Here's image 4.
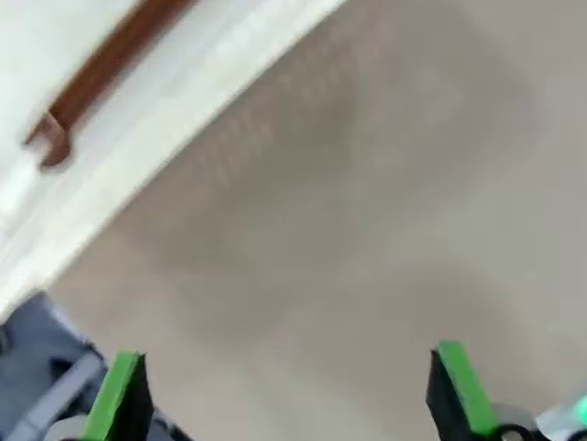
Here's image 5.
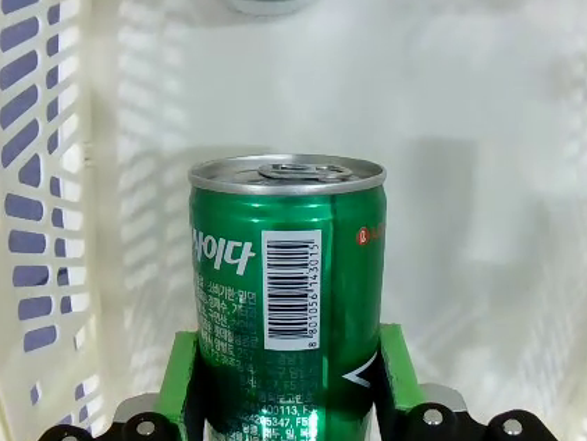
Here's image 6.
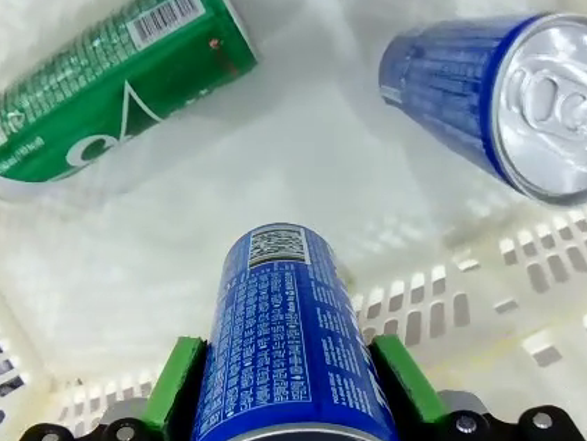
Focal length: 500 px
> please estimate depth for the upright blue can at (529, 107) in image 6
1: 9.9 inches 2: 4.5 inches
2
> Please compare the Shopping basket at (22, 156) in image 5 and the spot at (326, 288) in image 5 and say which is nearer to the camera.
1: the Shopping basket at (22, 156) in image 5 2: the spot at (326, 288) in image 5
2
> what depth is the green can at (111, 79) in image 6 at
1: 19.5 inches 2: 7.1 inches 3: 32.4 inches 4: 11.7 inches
2
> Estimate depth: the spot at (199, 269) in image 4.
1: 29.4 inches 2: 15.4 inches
2
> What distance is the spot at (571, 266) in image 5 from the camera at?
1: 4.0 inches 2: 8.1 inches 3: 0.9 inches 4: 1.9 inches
2
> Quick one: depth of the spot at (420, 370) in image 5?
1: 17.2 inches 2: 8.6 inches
2
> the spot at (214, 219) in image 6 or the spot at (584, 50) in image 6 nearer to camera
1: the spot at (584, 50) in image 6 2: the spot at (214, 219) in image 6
1
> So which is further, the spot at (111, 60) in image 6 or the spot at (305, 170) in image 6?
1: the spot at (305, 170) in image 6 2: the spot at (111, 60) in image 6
1
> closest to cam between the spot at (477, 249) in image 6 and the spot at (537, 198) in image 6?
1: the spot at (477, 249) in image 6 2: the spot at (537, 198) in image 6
2
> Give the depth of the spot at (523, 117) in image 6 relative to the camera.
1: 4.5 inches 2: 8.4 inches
1
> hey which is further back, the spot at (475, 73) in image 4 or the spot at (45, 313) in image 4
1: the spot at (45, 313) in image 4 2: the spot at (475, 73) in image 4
1
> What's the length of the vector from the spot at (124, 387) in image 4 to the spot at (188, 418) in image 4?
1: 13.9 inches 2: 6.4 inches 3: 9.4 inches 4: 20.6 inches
1
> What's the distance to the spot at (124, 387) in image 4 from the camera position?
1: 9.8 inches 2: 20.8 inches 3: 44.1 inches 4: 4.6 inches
4
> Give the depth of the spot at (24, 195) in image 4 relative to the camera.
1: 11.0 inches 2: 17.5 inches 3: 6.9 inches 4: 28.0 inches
3
